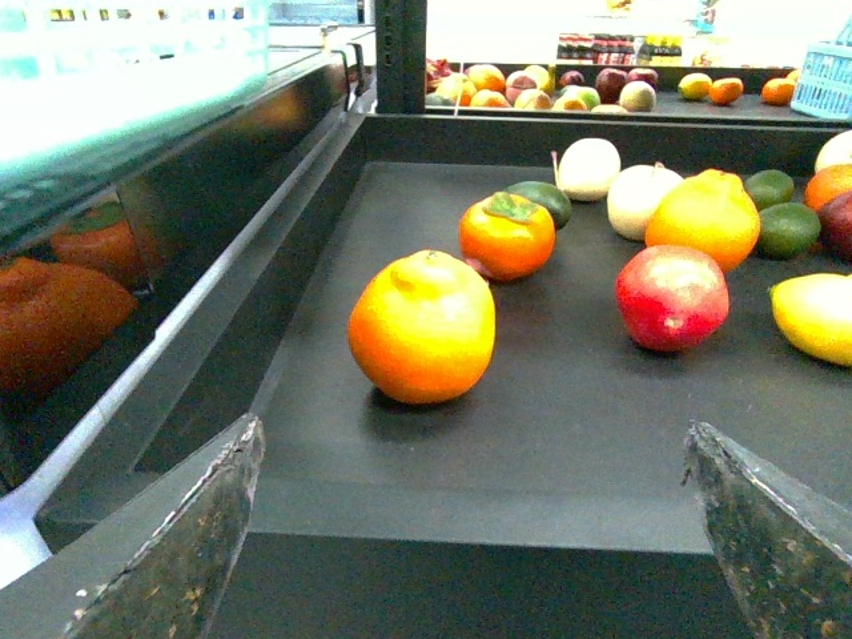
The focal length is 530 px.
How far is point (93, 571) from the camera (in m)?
0.06
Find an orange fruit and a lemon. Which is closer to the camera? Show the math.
Orange fruit: at (422, 326), depth ~ 30.8 cm
Lemon: at (815, 318), depth ~ 37.7 cm
Compare the depths: 30.8 < 37.7
Answer: orange fruit
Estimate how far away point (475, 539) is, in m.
0.18
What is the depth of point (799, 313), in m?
0.39
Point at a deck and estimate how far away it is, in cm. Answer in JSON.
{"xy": [559, 414], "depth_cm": 34.7}
